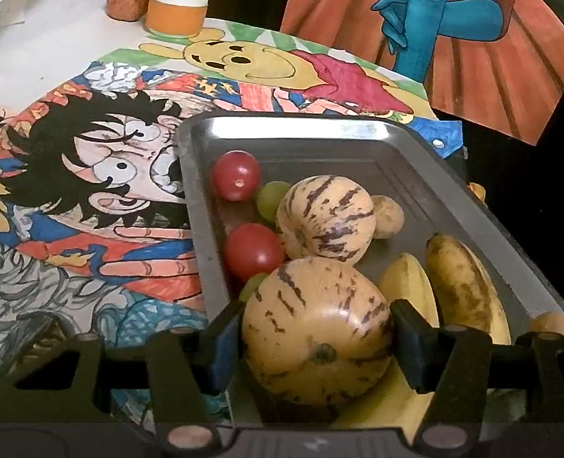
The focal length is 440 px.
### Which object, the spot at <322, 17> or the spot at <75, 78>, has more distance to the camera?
the spot at <322, 17>

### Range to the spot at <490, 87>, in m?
0.759 metres

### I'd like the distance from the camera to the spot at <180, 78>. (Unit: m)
0.380 metres

